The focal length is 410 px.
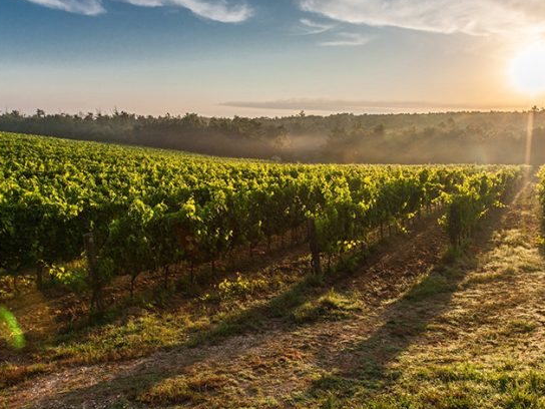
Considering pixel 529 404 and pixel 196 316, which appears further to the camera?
pixel 196 316

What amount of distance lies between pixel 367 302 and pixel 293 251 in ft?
18.5

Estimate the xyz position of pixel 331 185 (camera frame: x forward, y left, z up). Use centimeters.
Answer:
(2081, -298, 95)

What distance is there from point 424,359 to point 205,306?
18.4 ft

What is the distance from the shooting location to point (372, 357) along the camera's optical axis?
7837mm

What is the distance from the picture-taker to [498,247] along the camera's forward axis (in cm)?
1708

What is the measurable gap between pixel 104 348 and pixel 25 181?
12.4 meters

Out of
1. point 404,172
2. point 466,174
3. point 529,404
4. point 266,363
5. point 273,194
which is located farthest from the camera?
point 466,174

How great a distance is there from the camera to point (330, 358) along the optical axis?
7.89 m

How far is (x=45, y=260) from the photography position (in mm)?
11859

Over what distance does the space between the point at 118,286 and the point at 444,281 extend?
32.1 feet

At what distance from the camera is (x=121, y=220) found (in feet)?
36.3

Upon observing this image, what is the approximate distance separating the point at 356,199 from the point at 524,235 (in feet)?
29.2

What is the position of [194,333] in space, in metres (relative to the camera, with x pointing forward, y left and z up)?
(9.26, 1.72, -2.85)

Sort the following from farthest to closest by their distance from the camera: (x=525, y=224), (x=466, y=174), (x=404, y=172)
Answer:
1. (x=466, y=174)
2. (x=404, y=172)
3. (x=525, y=224)

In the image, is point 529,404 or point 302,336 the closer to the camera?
point 529,404

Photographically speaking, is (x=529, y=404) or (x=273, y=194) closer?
(x=529, y=404)

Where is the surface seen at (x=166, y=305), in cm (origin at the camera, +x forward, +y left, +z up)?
(1090, 275, -262)

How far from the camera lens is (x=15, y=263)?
11.1m

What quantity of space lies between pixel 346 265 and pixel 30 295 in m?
9.50

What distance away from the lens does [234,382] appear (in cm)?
708

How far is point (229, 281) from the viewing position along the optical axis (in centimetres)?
1279

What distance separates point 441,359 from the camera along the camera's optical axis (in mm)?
7535
